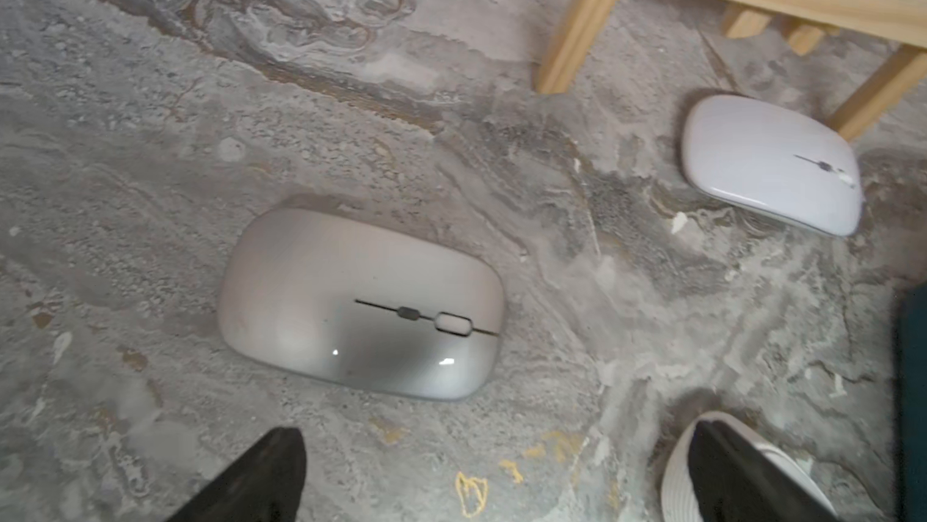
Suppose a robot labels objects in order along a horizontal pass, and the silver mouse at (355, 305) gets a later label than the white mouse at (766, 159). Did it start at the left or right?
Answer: right
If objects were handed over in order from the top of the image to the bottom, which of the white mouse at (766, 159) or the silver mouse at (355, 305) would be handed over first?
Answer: the white mouse
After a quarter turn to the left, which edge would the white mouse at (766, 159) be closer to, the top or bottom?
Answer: top
